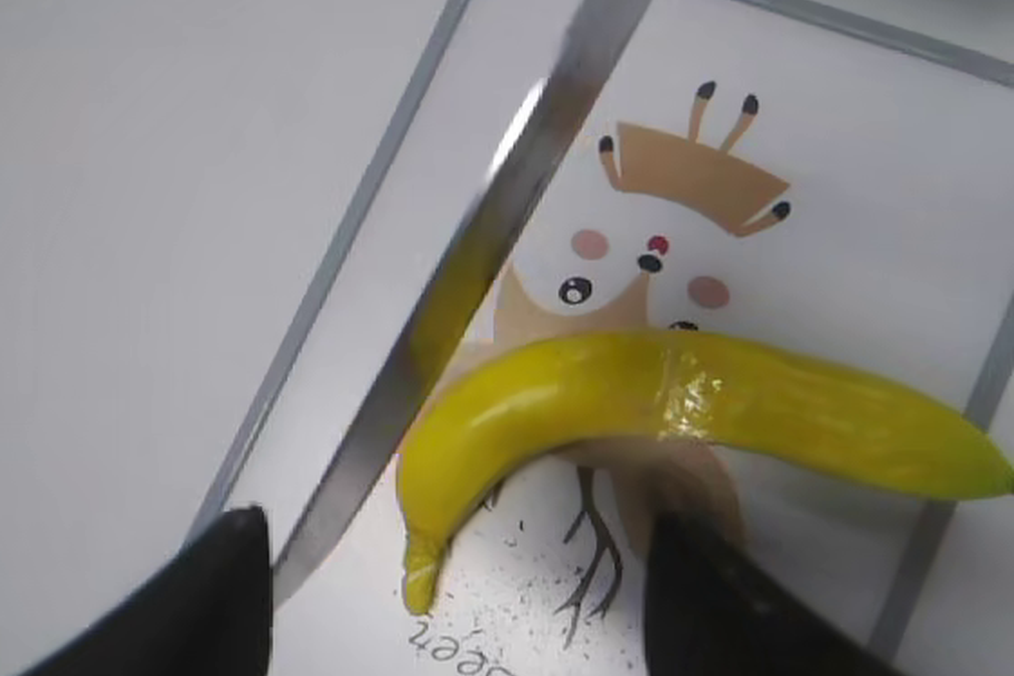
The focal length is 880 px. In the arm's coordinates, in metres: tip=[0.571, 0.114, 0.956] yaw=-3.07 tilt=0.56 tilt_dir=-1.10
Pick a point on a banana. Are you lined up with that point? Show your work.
Banana: pixel (835, 420)
Going straight down, the gripper lands at: (578, 520)
Offset right in the image ~ 0.076 m
Offset up in the image ~ 0.032 m
Image right, in the arm's axes = (cos(yaw), sin(yaw)) = (cos(-3.07), sin(-3.07)) = (-0.997, -0.072)
Image up, in the arm's axes = (-sin(yaw), cos(yaw)) = (0.072, -0.997)
Move = offset right * image right + offset up * image up = 0.076 * (-0.997, -0.072) + 0.032 * (0.072, -0.997) = (-0.073, -0.037) m
Goal = tip + move = (0.571, 0.114) + (-0.073, -0.037) = (0.498, 0.077) m
Length of the move = sqrt((-0.073)**2 + (-0.037)**2) = 0.082 m
Lined up (within 0.02 m)? 0.082 >= 0.02, so no
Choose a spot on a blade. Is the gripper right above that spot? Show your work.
Blade: pixel (553, 112)
Going straight down, the gripper lands at: (578, 520)
Offset right in the image ~ -0.008 m
Offset up in the image ~ 0.147 m
Image right, in the arm's axes = (cos(yaw), sin(yaw)) = (cos(-3.07), sin(-3.07)) = (-0.997, -0.072)
Image up, in the arm's axes = (-sin(yaw), cos(yaw)) = (0.072, -0.997)
Move = offset right * image right + offset up * image up = -0.008 * (-0.997, -0.072) + 0.147 * (0.072, -0.997) = (0.019, -0.146) m
Goal = tip + move = (0.571, 0.114) + (0.019, -0.146) = (0.590, -0.032) m
Length of the move = sqrt(0.019**2 + (-0.146)**2) = 0.147 m
Lined up (within 0.02 m)? 0.147 >= 0.02, so no
